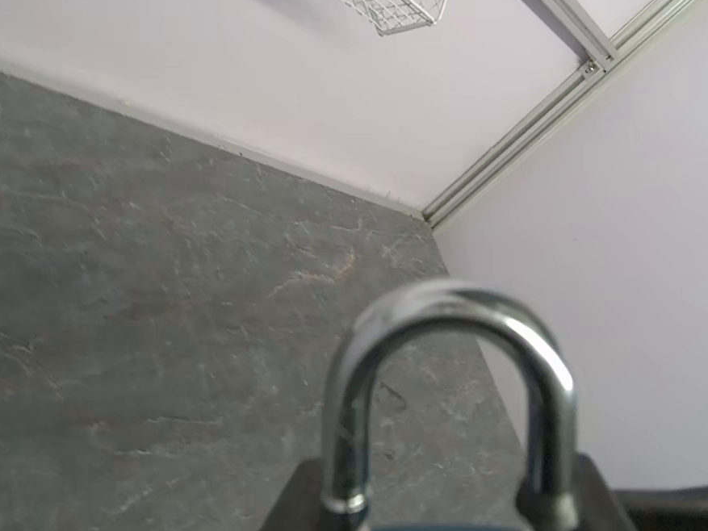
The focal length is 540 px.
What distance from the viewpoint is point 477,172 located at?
0.90 metres

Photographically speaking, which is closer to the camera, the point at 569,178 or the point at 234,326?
the point at 234,326

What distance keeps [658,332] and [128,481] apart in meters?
0.62

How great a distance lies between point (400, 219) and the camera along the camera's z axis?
34.02 inches

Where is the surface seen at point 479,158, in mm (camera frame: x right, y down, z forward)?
(218, -174, 900)

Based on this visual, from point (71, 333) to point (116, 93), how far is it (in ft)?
0.87

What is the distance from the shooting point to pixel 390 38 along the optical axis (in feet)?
2.13

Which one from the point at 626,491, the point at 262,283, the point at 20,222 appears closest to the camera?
the point at 626,491

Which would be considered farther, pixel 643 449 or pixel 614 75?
pixel 614 75

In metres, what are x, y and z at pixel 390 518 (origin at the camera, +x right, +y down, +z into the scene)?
(0.039, 0.214, 0.541)

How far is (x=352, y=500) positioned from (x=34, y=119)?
21.27 inches

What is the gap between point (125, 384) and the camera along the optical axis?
0.45 m

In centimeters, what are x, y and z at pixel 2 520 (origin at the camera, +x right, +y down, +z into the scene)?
(-19.3, 12.9, 36.2)

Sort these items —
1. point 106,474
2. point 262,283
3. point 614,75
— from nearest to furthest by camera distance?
point 106,474 < point 262,283 < point 614,75

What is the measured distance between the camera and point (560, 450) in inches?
2.74

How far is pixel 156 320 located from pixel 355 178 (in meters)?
0.41

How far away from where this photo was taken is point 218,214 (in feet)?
1.98

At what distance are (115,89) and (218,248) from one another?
0.19m

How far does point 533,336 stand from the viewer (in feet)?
0.22

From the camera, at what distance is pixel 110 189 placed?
0.53 meters

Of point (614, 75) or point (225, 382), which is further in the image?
point (614, 75)

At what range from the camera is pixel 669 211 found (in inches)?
27.42

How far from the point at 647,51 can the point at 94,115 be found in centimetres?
73.3
